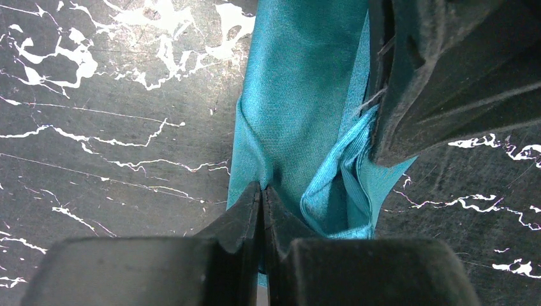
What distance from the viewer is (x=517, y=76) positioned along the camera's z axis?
79 millimetres

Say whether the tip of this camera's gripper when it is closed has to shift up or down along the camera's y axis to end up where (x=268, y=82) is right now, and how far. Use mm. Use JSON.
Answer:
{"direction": "up", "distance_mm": 55}

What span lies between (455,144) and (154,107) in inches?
6.82

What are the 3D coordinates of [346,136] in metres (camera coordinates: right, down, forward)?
(0.038, -0.009, 0.129)

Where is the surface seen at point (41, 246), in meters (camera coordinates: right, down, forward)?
(-0.143, 0.058, 0.174)

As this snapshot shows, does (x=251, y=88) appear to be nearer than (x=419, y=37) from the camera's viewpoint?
No

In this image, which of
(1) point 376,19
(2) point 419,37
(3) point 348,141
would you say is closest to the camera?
(2) point 419,37

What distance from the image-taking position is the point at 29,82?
149 millimetres

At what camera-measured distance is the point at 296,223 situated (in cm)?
9.1

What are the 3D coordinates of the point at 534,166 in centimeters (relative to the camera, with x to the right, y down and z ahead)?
(16.0, 0.7, 16.2)

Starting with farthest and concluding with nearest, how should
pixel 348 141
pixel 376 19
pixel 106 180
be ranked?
pixel 106 180 > pixel 348 141 > pixel 376 19

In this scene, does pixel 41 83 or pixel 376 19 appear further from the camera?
pixel 41 83

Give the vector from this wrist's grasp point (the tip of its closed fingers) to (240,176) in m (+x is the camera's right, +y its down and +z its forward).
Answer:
(-0.011, -0.006, 0.005)

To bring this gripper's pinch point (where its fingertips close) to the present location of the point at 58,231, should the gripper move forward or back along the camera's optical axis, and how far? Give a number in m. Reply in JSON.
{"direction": "forward", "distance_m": 0.022}

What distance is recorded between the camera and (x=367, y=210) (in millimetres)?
151

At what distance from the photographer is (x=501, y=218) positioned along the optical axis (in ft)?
0.56

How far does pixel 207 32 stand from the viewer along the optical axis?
143 mm

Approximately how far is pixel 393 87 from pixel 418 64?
20 millimetres

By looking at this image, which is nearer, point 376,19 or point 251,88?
point 376,19

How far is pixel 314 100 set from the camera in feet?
0.48

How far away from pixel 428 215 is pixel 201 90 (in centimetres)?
15.5

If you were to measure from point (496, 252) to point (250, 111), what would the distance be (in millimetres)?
182

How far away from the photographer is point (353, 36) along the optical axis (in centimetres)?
13.9

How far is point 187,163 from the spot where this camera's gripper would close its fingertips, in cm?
4.6

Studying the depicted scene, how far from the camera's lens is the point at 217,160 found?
0.526 feet

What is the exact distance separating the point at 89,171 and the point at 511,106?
20.3cm

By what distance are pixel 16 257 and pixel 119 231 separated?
72mm
